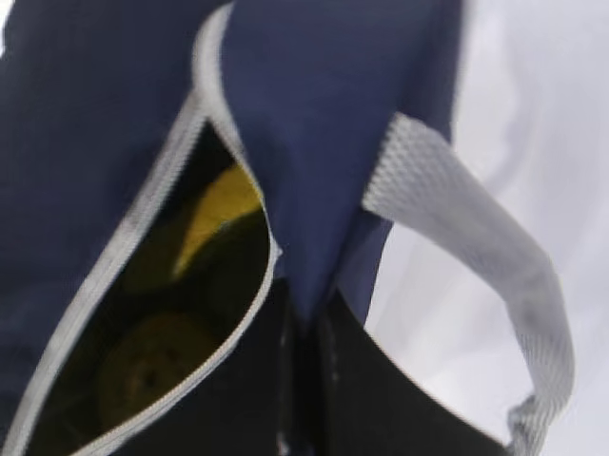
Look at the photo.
<question>Find the distance between the surface at [390, 305] and the surface at [257, 370]. No need to be exact.</question>
<answer>approx. 11in</answer>
<question>Now find how far the surface at [197, 442] is from the surface at [470, 65]. No need to be exact.</question>
<answer>approx. 13in</answer>
<question>Would you say the surface at [437, 411] or the surface at [470, 65] is farther from the camera?</question>
<answer>the surface at [470, 65]</answer>
<question>Who is nearer to the camera, the surface at [390, 305] or the surface at [197, 442]?</question>
<answer>the surface at [197, 442]</answer>
<question>Which is nearer in depth, the surface at [257, 370] or the surface at [567, 123]?</question>
<answer>the surface at [257, 370]</answer>
<question>Tell me how far it is between the surface at [567, 123] and the surface at [437, 411]. No need to be exact.</question>
<answer>approx. 13in</answer>
